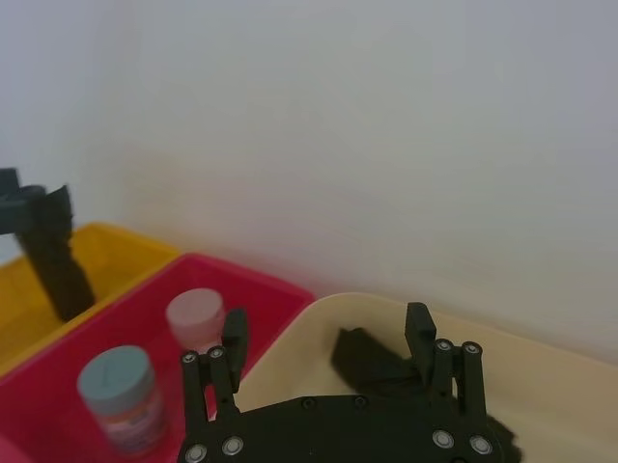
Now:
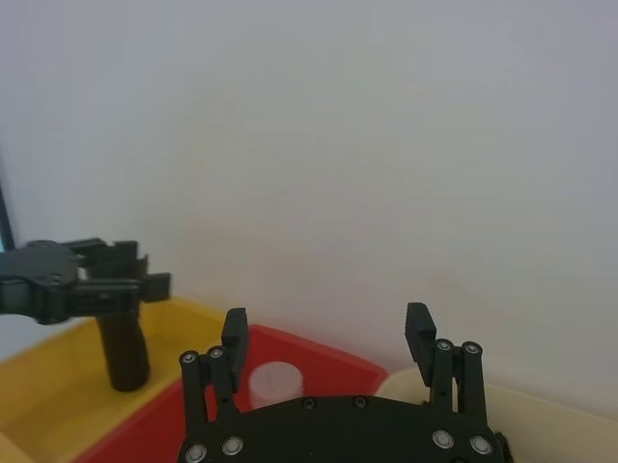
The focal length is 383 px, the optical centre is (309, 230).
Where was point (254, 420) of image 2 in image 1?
on the gripper
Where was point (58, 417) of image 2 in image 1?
[3, 346]
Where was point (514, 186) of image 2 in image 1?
[441, 87]
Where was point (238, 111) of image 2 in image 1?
[147, 16]
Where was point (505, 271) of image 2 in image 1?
[435, 187]
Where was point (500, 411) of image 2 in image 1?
hidden
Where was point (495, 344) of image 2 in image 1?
[428, 265]
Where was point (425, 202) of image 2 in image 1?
[348, 111]
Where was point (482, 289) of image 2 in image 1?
[412, 208]
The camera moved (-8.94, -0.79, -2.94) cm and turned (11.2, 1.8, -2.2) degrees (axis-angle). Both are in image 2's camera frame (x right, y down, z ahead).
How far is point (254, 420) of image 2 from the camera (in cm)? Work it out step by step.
Match in image 1: it moves with the camera, so can't triangulate
Depth ≈ 10.7 cm
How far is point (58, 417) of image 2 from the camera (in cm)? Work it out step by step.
Match in image 1: (3, 346)
Lens distortion: small
Without the rotation = (3, 346) rotated by (-11.2, -1.8, 2.2) degrees = (-50, 425)
Shift in x = -50 − 58 = -108 px
Pixels from centre = -50 − 309 = -359 px
Depth = (focal length × move right − pixels from centre × move ahead) ÷ shift = (383 × (-8.94) − (-359) × (-2.94)) ÷ (-108) = (-3424.02 − 1055.46) ÷ (-108) = -4479.48 ÷ (-108) = 41.5 cm
